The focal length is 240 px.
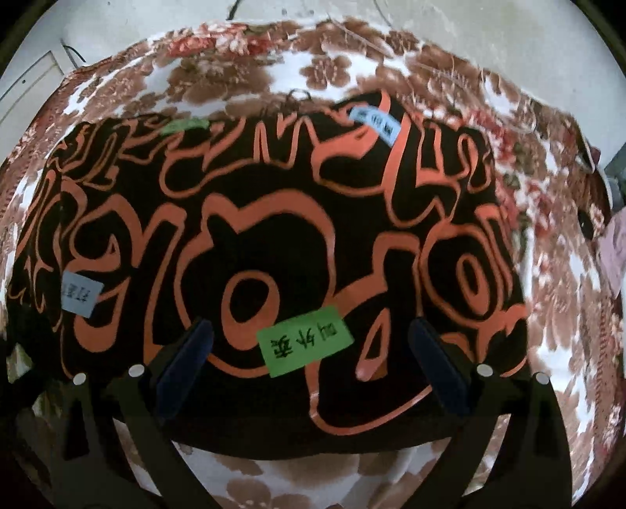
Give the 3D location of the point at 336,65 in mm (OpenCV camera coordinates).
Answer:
(40, -310, 308)

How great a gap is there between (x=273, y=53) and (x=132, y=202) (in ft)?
1.296

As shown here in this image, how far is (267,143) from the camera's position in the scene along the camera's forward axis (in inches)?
6.87

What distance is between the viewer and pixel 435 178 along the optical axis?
0.190 metres

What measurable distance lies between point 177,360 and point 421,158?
23.0 cm

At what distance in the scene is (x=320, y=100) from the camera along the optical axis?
1.020 feet

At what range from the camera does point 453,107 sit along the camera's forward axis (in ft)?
1.044

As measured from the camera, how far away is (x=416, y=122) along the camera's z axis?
19.7cm

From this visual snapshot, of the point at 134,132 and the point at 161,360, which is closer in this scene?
the point at 161,360

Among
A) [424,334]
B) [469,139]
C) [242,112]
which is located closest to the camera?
[424,334]

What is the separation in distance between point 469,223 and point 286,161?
0.523 ft

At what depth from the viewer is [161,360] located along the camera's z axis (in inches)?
2.84

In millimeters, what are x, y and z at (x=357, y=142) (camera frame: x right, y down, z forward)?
(36, -89, 178)

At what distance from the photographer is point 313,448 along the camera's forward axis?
117 mm

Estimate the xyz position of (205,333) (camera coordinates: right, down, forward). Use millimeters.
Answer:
(-50, 37, 100)

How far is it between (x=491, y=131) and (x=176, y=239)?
1.686 ft

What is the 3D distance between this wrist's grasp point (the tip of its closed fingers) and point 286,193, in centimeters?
8.8

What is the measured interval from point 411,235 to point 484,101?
466 mm

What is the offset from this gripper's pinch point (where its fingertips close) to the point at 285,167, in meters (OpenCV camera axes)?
(-0.021, -0.100, 0.041)

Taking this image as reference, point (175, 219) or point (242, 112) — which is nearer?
point (175, 219)

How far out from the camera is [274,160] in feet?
0.560

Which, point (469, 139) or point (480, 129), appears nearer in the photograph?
point (469, 139)

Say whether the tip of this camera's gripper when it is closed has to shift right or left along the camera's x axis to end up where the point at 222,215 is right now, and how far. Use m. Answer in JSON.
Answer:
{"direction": "left", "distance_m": 0.063}

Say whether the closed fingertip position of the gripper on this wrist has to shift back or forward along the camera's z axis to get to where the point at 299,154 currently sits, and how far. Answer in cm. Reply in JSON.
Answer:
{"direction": "forward", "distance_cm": 4.4}

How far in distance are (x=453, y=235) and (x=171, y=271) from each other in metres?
0.214

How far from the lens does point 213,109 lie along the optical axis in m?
0.278

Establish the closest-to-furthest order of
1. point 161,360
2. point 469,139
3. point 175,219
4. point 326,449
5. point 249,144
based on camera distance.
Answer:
point 161,360 → point 326,449 → point 175,219 → point 249,144 → point 469,139
